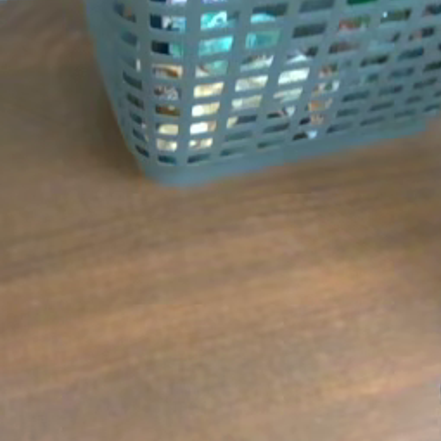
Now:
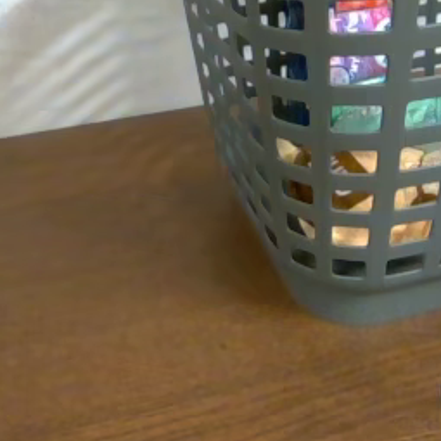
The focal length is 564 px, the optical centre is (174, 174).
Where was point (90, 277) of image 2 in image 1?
[5, 147]
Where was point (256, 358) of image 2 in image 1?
[112, 205]
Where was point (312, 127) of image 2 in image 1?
[142, 92]
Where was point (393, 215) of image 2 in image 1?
[190, 136]
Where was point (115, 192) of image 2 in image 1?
[19, 75]
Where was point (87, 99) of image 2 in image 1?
out of view
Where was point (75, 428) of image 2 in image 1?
[4, 246]
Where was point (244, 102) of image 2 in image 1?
[107, 60]
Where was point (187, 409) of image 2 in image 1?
[70, 235]
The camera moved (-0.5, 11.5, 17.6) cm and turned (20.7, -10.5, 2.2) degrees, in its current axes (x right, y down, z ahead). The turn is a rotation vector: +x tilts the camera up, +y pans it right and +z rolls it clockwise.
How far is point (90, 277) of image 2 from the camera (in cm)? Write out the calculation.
Match in image 1: (5, 147)
Lens distortion: small
With the camera's turn undone = (5, 147) rotated by (-20.7, 10.5, -2.2) degrees = (111, 359)
Shift in y = 359 − 277 = 82 px
Pixels from centre = 359 − 174 = 185 px
Depth = (focal length × move down − pixels from centre × move ahead) / shift = (564 × 11.5 − 185 × 17.6) / 82 = (6486 − 3256) / 82 = 3230 / 82 = 39.4 cm
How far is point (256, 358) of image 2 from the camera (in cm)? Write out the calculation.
Match in image 1: (112, 205)
Lens distortion: small
With the camera's turn undone = (112, 205) rotated by (-20.7, 10.5, -2.2) degrees = (221, 424)
Shift in y = 424 − 358 = 66 px
Pixels from centre = 424 − 174 = 250 px
Depth = (focal length × move down − pixels from centre × move ahead) / shift = (564 × 11.5 − 250 × 17.6) / 66 = (6486 − 4400) / 66 = 2086 / 66 = 31.6 cm
